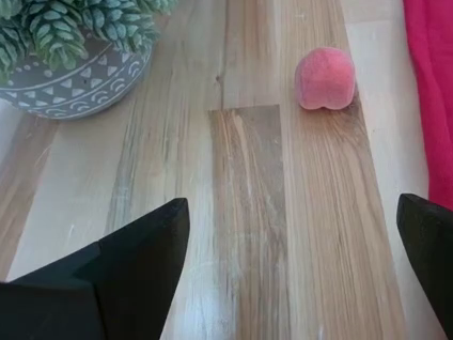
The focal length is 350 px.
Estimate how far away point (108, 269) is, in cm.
6.3
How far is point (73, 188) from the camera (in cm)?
17.9
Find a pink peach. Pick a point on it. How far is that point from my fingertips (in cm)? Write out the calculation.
Where the fingertips would meet: pixel (291, 210), depth ≈ 11.0 cm
Pink peach: pixel (326, 78), depth ≈ 17.1 cm
Ahead = object depth - fingertip depth = 17.1 - 11.0 = 6.1 cm
Right of the fingertips ≈ 2.3 cm
Down from the fingertips ≈ -5.4 cm
Distance = √(ahead² + right² + down²) = √(6.1² + 2.3² + (-5.4)²) = 8.5 cm
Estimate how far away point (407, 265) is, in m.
0.142
